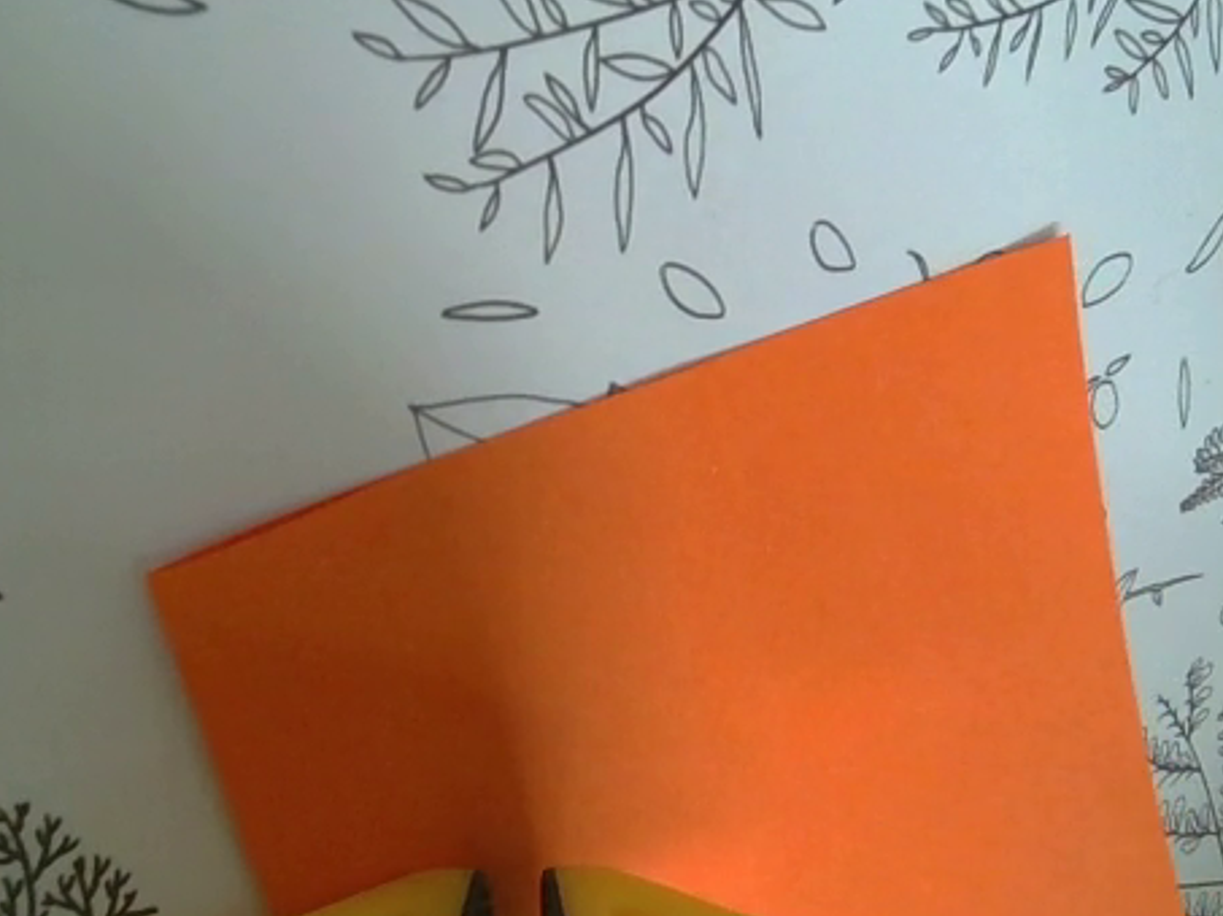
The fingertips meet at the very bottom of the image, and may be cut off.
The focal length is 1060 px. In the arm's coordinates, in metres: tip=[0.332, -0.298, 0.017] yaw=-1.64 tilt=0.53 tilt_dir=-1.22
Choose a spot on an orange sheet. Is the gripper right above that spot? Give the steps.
Orange sheet: at (749, 633)
Spot straight below the gripper: (506, 904)
Error right in the image ≈ 0.026 m
Error up in the image ≈ 0.021 m
Image right, in the arm's axes = (cos(yaw), sin(yaw)) = (cos(-1.64), sin(-1.64)) = (-0.069, -0.998)
Image up, in the arm's axes = (-sin(yaw), cos(yaw)) = (0.998, -0.069)
Move = error right × image right + error up × image up = 0.026 × (-0.069, -0.998) + 0.021 × (0.998, -0.069) = (0.019, -0.027) m
New position = tip + move = (0.332, -0.298) + (0.019, -0.027) = (0.351, -0.325) m
Length of the move = √(0.019² + (-0.027)²) = 0.033 m
Lined up (within 0.02 m)? 0.033 ≥ 0.02, so no
